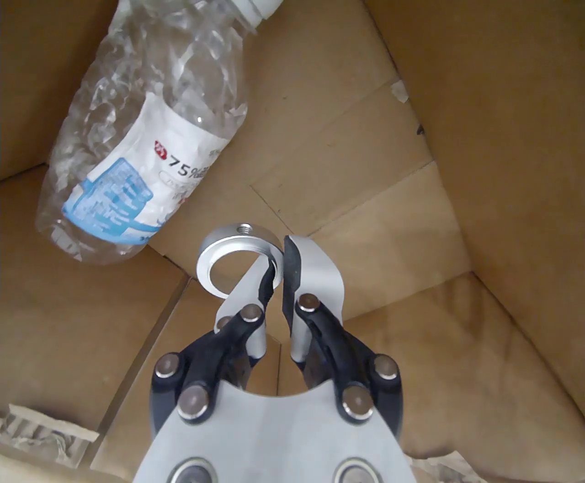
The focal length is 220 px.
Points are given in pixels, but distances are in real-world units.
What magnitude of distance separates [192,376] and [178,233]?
0.492 ft

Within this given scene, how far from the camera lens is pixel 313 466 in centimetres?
4.6

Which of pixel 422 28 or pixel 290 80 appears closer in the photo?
pixel 422 28

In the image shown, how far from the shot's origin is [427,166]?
0.143 m

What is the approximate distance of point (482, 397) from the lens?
0.422 feet

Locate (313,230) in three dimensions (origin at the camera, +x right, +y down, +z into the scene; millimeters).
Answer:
(25, -8, 181)

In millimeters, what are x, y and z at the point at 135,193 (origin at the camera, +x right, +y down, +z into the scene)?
(-77, -25, 113)

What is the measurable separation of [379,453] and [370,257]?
0.159m

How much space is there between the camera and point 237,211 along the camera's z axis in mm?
174

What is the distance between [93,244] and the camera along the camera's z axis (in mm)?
125

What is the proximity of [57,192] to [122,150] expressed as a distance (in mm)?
47

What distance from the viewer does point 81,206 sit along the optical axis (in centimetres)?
11.3

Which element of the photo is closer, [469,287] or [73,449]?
[73,449]

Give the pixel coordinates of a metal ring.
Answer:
(206, 255)

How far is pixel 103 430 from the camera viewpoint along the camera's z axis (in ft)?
0.384

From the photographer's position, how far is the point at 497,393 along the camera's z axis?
125 millimetres

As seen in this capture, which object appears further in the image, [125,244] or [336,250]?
[336,250]

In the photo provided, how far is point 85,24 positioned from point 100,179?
7.3 cm
